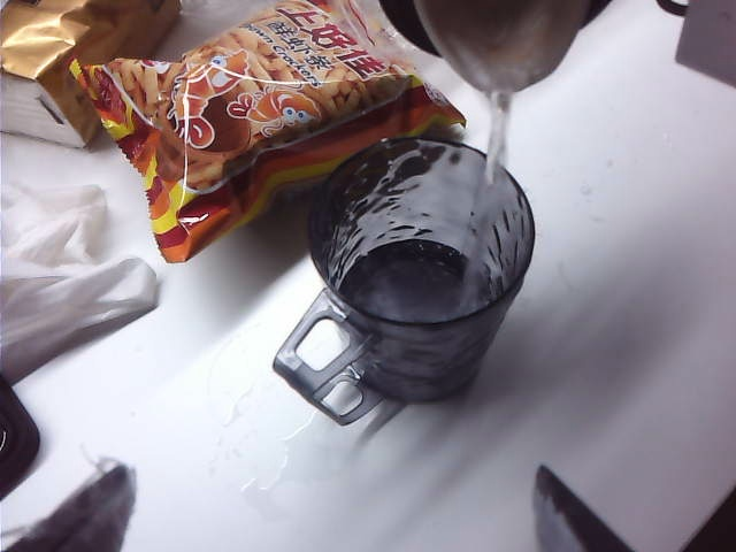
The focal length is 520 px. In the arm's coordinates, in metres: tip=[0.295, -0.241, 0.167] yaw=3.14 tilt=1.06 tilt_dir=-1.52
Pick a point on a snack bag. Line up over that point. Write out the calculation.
Snack bag: at (266, 109)
Going straight down, the gripper lands at: (381, 551)
Error right in the image ≈ -0.051 m
Error up in the image ≈ 0.178 m
Image right, in the arm's axes = (cos(yaw), sin(yaw)) = (cos(3.14), sin(3.14)) = (-1.000, 0.002)
Image up, in the arm's axes = (-sin(yaw), cos(yaw)) = (-0.002, -1.000)
Move = error right × image right + error up × image up = -0.051 × (-1.000, 0.002) + 0.178 × (-0.002, -1.000) = (0.051, -0.178) m
New position = tip + move = (0.295, -0.241) + (0.051, -0.178) = (0.346, -0.419) m
Distance to move = √(0.051² + (-0.178)²) = 0.185 m
Lined up to begin with (within 0.02 m)? 0.185 ≥ 0.02, so no
